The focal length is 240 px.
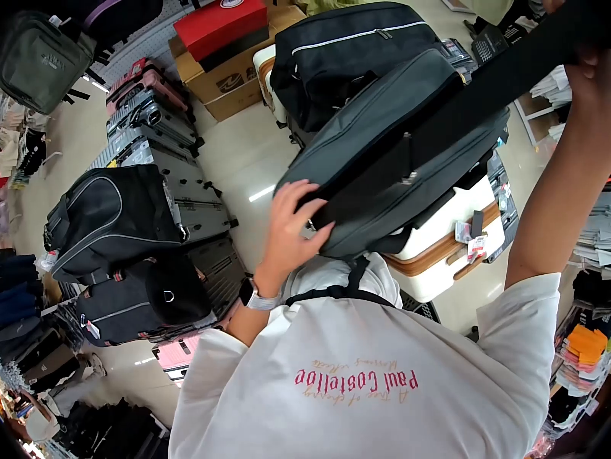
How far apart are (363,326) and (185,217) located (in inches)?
27.29

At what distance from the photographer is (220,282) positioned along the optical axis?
913 millimetres

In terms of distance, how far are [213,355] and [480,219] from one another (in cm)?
84.4

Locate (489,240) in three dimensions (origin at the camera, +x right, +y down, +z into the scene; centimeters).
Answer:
(66.6, 4.6, 66.4)

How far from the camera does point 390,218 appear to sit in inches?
13.78

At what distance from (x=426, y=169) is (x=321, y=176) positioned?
0.163 metres

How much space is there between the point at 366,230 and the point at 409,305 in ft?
2.656

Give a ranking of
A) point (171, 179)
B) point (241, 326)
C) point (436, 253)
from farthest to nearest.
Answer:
point (171, 179) → point (436, 253) → point (241, 326)

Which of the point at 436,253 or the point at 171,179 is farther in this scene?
the point at 171,179

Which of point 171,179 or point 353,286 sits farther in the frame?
point 171,179

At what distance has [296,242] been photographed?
13.14 inches

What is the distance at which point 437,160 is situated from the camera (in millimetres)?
297

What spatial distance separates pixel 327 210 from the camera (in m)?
0.345

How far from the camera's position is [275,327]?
340 millimetres

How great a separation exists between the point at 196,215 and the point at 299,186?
0.633 meters

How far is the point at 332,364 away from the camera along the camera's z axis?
0.249 m

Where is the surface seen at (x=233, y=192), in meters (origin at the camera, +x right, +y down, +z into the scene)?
(-0.404, -0.207, 1.277)

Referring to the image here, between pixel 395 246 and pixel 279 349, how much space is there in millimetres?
260

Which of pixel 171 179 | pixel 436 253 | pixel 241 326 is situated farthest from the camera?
pixel 171 179

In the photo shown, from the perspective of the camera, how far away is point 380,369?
23.0 centimetres

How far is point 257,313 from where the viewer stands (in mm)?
378

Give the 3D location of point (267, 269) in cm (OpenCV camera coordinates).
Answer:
(-5.9, 6.1, 35.7)

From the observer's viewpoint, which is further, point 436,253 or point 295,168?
point 436,253
